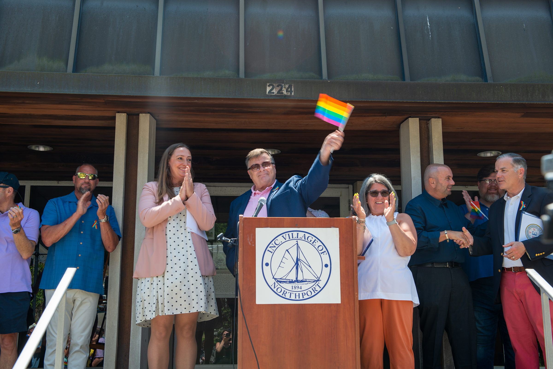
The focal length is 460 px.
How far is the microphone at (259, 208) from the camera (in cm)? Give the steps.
Edges: (263, 197), (256, 217)
Physical size across the view ≈ 11.7 cm
Apparent size = sqrt((263 - 256)^2 + (217 - 197)^2) = 21 px
Depth = focal length * physical size / apparent size = 460 * 11.7 / 21 = 256.3 cm
